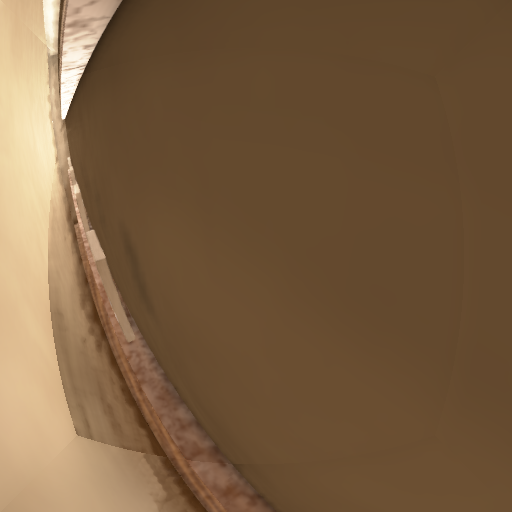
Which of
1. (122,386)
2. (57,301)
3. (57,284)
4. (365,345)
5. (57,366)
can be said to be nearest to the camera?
(365,345)

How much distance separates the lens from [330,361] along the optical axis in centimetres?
8.8

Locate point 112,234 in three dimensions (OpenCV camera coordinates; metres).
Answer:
(-0.296, -0.044, 0.491)

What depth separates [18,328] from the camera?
246mm

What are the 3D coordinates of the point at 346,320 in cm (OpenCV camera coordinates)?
(2.7, 2.0, 7.6)

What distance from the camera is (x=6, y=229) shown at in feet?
1.018

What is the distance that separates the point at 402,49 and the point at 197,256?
5.37 inches

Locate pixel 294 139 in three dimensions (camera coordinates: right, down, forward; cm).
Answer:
(1.1, -3.2, 6.8)

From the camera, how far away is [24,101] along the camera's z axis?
593 millimetres

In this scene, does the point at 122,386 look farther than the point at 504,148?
Yes

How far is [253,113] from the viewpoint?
0.248 feet

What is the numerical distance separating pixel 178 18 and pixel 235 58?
5.6cm

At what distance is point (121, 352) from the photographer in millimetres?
1776

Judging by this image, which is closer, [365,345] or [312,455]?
[365,345]

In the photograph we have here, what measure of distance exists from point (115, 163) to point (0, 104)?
446 millimetres

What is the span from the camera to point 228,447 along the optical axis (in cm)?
36.7

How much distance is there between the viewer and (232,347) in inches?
6.20

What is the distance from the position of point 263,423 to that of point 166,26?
0.260 metres

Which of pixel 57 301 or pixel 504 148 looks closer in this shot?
pixel 504 148

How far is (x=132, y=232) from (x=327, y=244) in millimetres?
277

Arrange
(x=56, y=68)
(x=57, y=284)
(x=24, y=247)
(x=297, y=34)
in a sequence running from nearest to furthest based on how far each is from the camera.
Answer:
(x=297, y=34) → (x=24, y=247) → (x=57, y=284) → (x=56, y=68)

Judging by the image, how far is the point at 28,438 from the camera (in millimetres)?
138

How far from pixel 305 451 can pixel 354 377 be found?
3.86 inches
